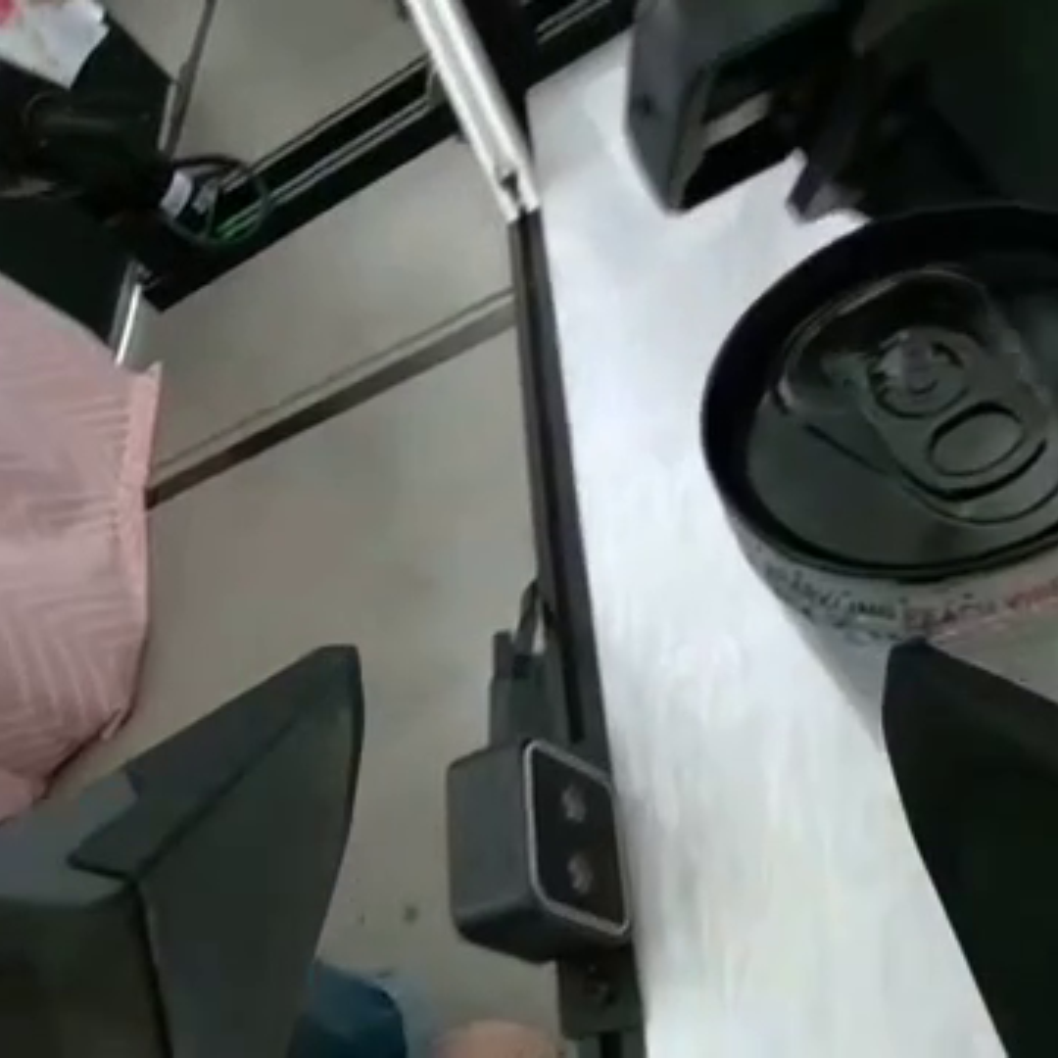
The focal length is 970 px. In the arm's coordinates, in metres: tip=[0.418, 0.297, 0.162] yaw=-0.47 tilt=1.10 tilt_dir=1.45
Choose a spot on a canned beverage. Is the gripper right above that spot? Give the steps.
Canned beverage: pixel (956, 409)
Where the gripper would land: (985, 965)
Error right in the picture ≈ 0.041 m, after correcting for the viewing angle (in raw pixels, the point is left of the landing spot)
Error up in the picture ≈ 0.028 m
Picture right, in the arm's axes = (cos(yaw), sin(yaw)) = (cos(-0.47), sin(-0.47)) = (0.892, -0.453)
Picture up, in the arm's axes = (-sin(yaw), cos(yaw)) = (0.453, 0.892)
Move = error right * picture right + error up * picture up = 0.041 * (0.892, -0.453) + 0.028 * (0.453, 0.892) = (0.049, 0.006) m
New position = tip + move = (0.418, 0.297) + (0.049, 0.006) = (0.467, 0.303) m
Distance to move = sqrt(0.049^2 + 0.006^2) = 0.049 m
Lined up (within 0.02 m)? 0.049 >= 0.02, so no
